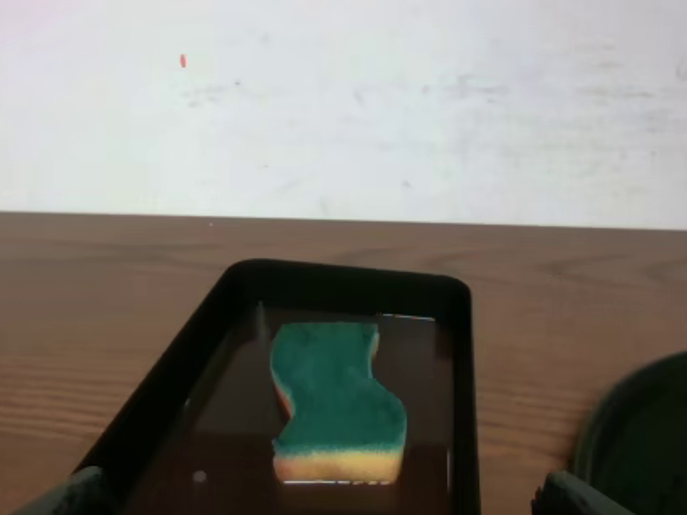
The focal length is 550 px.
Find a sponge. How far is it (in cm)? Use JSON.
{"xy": [340, 444], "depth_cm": 28.6}
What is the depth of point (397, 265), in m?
0.524
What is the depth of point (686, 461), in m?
0.309
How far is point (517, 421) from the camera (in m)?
0.344
